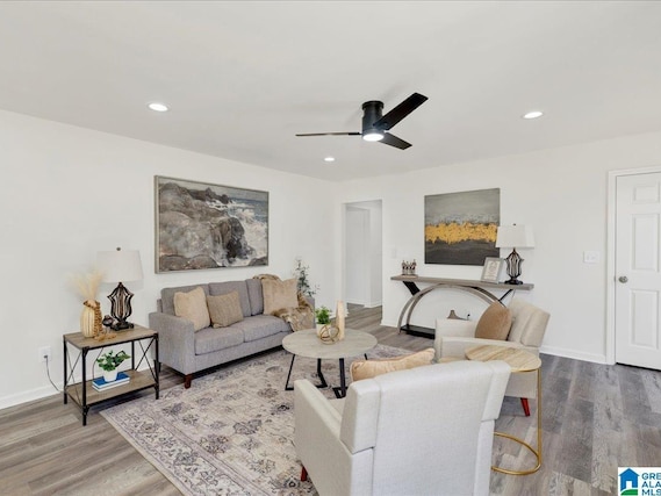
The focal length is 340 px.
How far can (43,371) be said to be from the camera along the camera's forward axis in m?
2.93

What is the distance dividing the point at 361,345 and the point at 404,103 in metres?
1.91

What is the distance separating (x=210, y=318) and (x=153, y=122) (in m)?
2.03

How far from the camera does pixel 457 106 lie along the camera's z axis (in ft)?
9.16

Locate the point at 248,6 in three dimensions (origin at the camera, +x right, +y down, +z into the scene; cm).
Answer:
(-40, -116, 162)

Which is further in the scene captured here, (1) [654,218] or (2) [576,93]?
(1) [654,218]

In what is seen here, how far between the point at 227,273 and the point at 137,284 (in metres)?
1.10

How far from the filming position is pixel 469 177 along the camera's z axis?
15.5 feet

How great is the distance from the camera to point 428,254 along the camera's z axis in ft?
16.7

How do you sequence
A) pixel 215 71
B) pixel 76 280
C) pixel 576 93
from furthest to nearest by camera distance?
pixel 76 280 > pixel 576 93 > pixel 215 71

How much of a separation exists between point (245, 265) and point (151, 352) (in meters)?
1.54

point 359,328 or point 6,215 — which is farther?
point 359,328

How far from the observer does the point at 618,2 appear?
164 cm

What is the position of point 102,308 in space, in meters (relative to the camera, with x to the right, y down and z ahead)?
(-2.23, 0.59, 3.27)

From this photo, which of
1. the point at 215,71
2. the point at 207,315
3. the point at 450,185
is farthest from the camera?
the point at 450,185

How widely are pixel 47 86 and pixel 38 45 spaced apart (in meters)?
0.59

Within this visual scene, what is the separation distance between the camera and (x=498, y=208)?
449 centimetres

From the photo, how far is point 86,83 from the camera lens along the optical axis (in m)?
2.31

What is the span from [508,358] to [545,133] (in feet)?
8.23

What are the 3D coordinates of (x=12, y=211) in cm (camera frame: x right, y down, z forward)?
(-265, -30, 275)

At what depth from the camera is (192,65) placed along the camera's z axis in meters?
2.13

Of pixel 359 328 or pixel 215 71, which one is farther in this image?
pixel 359 328

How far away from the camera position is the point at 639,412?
8.92ft
